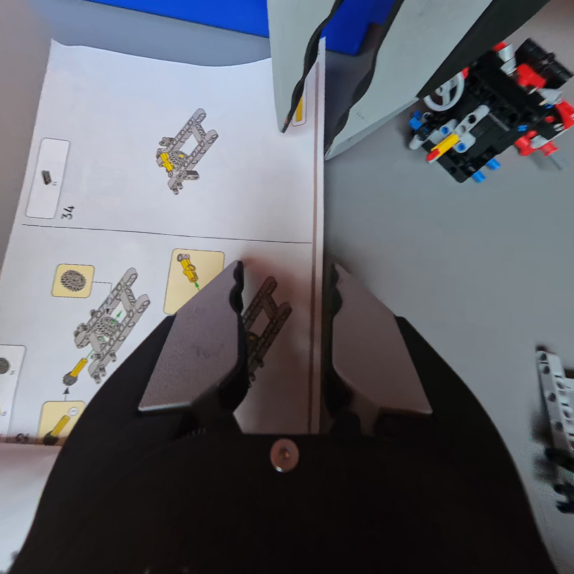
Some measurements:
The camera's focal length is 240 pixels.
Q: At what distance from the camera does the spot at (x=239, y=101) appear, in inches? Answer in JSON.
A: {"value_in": 7.0}
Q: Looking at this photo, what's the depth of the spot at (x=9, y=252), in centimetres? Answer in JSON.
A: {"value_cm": 14.8}
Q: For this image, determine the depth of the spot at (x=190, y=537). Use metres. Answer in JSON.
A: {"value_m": 0.040}
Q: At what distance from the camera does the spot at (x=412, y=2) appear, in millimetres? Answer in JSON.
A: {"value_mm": 81}
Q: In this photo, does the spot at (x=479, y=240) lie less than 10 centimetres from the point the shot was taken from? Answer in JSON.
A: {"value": false}
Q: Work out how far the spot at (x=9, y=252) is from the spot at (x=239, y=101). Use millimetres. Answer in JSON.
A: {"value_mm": 182}
